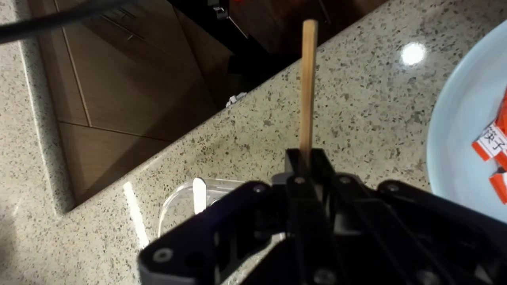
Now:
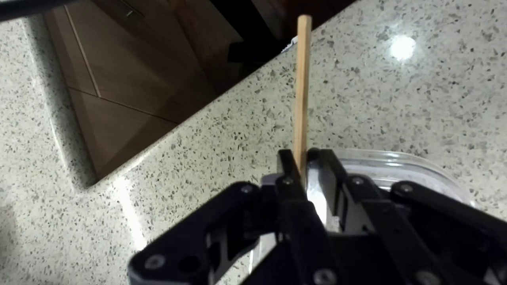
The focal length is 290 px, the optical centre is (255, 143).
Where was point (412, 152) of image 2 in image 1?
hidden
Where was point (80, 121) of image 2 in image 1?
[67, 154]
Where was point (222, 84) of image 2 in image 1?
[222, 93]
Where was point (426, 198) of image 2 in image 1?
on the gripper
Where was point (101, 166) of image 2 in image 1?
[82, 192]
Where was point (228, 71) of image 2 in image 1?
[228, 81]
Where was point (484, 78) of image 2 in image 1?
hidden
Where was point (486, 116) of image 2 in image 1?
hidden
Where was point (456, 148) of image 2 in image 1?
hidden
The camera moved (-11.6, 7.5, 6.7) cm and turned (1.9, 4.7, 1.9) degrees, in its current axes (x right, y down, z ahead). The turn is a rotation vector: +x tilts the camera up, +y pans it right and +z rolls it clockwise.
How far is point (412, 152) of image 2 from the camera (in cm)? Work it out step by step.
In image 1: hidden, so can't triangulate
Estimated depth ≈ 21.8 cm
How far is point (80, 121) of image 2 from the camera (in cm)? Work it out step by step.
In image 1: (67, 154)
Lens distortion: small
With the camera's turn undone = (67, 154) rotated by (-1.9, -4.7, -1.9) degrees = (31, 172)
Shift in y = 172 - 121 = 51 px
Pixels from centre = 172 - 143 = 29 px
Depth = (focal length · move down - pixels from centre · move ahead) / shift = (290 · 7.5 - 29 · 6.7) / 51 = (2175 - 194.3) / 51 = 1980.7 / 51 = 38.8 cm
